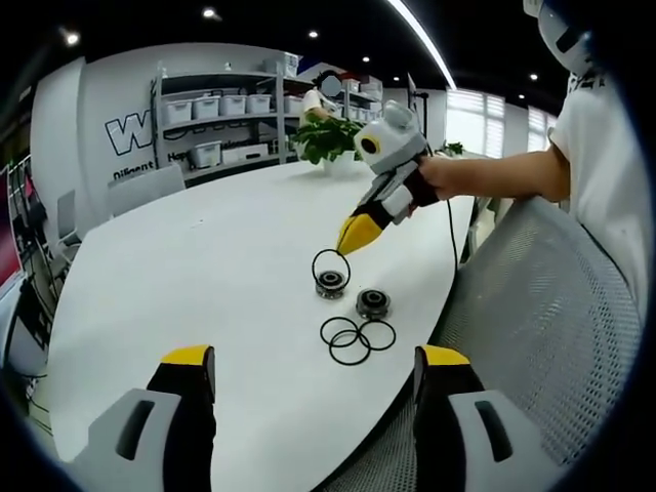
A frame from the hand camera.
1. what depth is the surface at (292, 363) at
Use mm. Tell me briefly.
Measured from the camera, the surface at (292, 363) is 200 millimeters away.
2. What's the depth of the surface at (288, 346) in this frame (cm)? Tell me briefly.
The z-distance from the camera to the surface at (288, 346) is 21.9 centimeters.
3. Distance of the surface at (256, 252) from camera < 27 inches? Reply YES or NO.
YES
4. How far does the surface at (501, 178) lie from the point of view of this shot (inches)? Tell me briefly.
The distance from the camera to the surface at (501, 178) is 8.5 inches.
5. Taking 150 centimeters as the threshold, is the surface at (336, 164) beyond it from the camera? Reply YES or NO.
NO
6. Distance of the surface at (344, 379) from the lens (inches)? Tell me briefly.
Seen from the camera, the surface at (344, 379) lies at a depth of 7.2 inches.
